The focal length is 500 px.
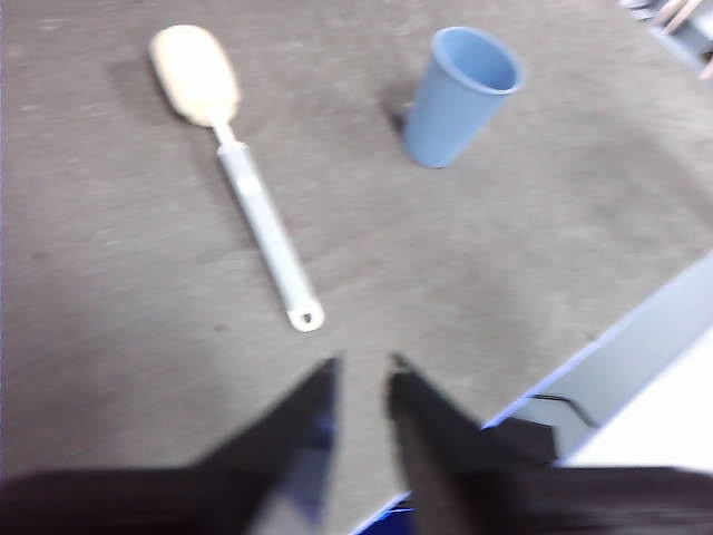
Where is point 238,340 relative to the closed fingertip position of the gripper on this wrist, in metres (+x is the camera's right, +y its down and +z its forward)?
(-0.084, 0.021, 0.205)

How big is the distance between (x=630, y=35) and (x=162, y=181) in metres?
0.78

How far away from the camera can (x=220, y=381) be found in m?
0.32

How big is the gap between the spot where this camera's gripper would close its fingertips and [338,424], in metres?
0.21

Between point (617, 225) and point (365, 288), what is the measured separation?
312mm

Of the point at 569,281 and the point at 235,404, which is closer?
the point at 235,404

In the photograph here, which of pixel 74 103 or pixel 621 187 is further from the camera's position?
pixel 621 187

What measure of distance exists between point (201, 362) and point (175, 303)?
0.146 feet

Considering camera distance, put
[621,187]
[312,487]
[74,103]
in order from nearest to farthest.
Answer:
1. [312,487]
2. [74,103]
3. [621,187]

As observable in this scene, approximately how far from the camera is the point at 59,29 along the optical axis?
0.42 meters

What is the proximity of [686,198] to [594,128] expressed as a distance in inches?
5.47

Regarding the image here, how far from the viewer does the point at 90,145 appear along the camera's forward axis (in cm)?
37.6

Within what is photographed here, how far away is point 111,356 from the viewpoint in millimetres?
307

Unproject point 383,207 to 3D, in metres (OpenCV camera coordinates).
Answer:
(0.017, -0.053, 0.443)

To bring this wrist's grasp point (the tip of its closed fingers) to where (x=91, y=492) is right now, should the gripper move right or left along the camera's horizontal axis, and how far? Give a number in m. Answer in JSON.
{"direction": "left", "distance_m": 0.029}

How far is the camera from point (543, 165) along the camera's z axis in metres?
0.55

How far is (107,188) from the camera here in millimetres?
362

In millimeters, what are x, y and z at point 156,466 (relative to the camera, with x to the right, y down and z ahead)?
(-117, 111, 285)

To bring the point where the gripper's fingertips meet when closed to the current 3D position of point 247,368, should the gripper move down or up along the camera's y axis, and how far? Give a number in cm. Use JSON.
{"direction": "down", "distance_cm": 3.9}

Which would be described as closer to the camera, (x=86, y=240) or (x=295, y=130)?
(x=86, y=240)

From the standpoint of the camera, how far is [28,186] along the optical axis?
34.3 centimetres

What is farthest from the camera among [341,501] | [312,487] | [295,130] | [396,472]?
[295,130]

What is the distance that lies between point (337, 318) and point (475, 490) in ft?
1.02

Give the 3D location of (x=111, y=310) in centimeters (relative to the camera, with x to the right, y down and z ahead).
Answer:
(-15.9, 2.7, 32.0)

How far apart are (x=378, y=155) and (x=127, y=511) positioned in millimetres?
445

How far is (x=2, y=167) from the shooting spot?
1.127 ft

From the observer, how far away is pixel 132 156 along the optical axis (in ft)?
1.26
